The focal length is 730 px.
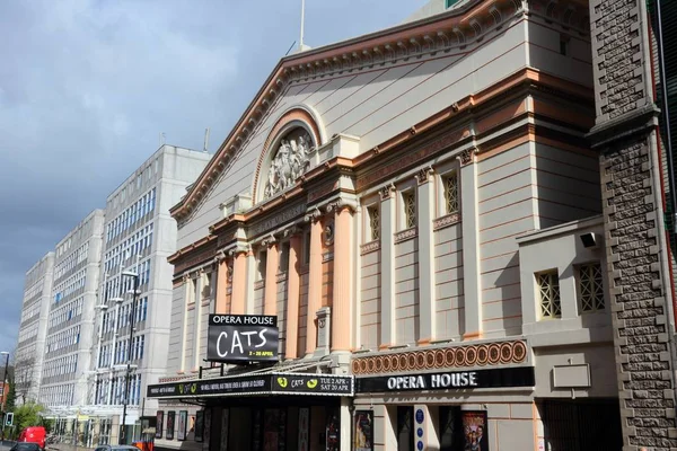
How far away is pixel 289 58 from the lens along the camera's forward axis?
1334 inches

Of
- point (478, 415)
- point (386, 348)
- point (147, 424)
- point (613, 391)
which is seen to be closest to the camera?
point (613, 391)

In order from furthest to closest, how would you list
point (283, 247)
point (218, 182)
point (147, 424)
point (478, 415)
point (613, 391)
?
1. point (147, 424)
2. point (218, 182)
3. point (283, 247)
4. point (478, 415)
5. point (613, 391)

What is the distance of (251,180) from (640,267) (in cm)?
2445

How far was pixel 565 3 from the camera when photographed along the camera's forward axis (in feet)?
71.7

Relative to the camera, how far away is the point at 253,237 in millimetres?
35125

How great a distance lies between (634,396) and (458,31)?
44.1 ft

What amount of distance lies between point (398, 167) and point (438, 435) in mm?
9100

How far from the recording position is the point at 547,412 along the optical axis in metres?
18.6

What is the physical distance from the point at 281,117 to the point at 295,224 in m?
6.34

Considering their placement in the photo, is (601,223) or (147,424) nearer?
(601,223)

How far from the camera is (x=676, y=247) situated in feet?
48.6

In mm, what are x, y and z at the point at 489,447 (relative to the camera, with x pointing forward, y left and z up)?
(19609, -4058, -5973)

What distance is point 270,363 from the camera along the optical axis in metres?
30.7

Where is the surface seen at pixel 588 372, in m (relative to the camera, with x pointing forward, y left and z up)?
(17.02, -5.84, -3.44)

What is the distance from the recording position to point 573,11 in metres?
22.0

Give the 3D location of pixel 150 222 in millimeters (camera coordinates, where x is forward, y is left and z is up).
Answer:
(64812, 16728, 251)

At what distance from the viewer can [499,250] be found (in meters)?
20.7

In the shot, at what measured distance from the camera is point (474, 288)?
21.1m

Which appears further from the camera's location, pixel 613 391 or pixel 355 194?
pixel 355 194

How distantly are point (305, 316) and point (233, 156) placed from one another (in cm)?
1332

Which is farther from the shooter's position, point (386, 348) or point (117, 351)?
point (117, 351)

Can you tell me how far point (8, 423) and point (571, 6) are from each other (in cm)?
4845
